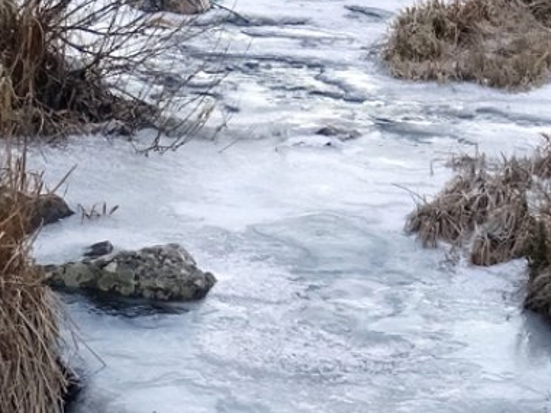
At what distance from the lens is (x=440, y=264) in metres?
5.39

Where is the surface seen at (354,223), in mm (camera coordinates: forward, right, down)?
(5720, 281, 62)

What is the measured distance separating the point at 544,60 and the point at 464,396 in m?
3.64

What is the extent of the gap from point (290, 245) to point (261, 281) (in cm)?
36

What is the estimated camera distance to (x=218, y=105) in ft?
23.0

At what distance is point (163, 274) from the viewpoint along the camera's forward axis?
497 cm

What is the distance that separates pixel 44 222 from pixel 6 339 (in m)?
1.31

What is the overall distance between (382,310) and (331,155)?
1597 mm

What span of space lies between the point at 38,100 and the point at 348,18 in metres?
2.77

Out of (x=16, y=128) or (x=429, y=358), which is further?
(x=16, y=128)

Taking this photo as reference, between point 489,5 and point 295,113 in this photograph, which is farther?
point 489,5

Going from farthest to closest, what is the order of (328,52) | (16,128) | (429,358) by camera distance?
(328,52), (16,128), (429,358)

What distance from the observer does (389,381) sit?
178 inches

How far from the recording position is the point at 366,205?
5.92m

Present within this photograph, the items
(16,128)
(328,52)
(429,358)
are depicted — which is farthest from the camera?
(328,52)

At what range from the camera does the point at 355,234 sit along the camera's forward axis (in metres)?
5.62

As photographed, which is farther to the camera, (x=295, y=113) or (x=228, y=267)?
(x=295, y=113)

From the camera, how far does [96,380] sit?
14.5ft

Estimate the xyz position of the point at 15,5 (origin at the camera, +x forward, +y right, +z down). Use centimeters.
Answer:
(657, -110, -85)

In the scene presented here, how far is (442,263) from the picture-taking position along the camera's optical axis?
17.7 feet

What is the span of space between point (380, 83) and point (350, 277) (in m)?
2.52

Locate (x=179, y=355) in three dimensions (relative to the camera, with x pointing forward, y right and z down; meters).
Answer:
(4.60, -0.28, 0.44)

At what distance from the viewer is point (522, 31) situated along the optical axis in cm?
833
